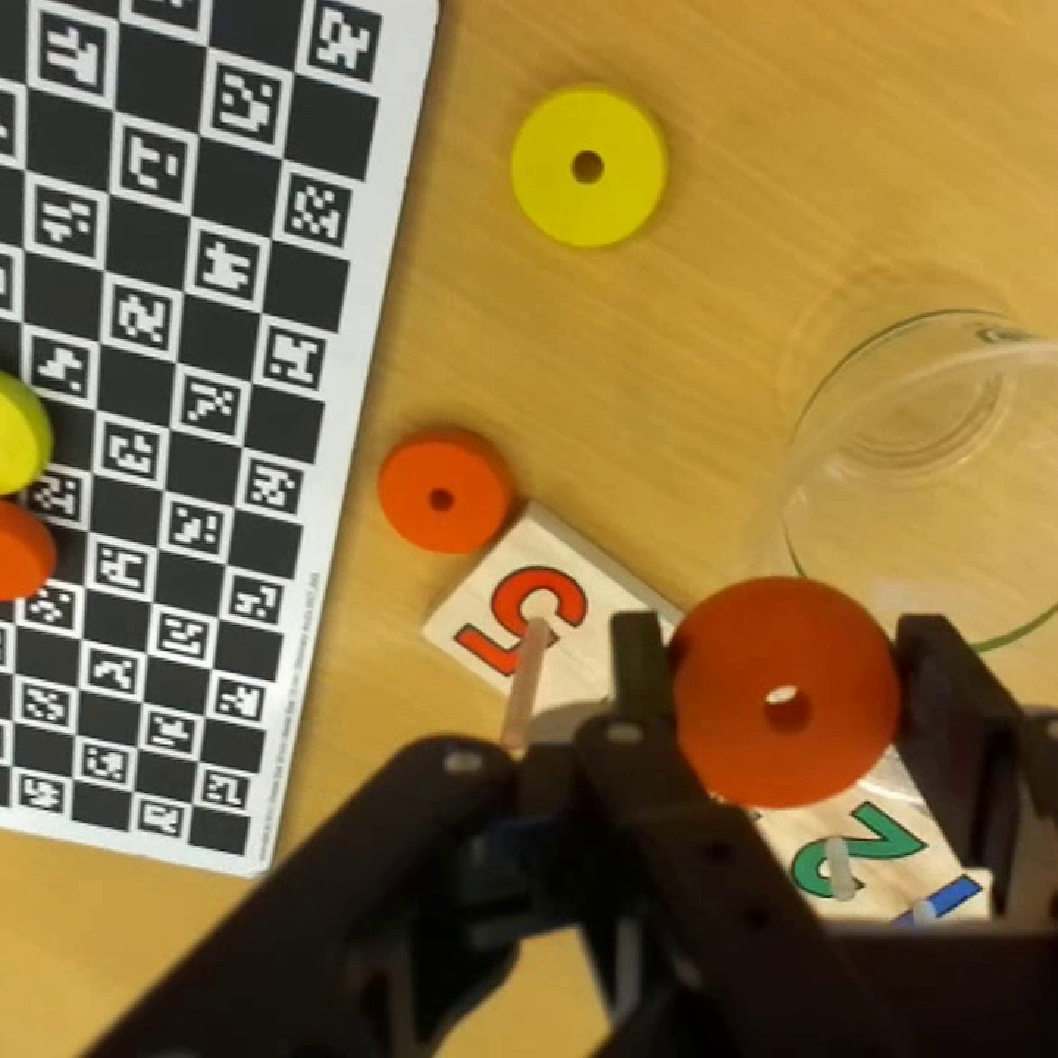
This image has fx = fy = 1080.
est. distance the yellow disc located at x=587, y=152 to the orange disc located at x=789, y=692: 146 millimeters
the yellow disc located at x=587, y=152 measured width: 36 millimeters
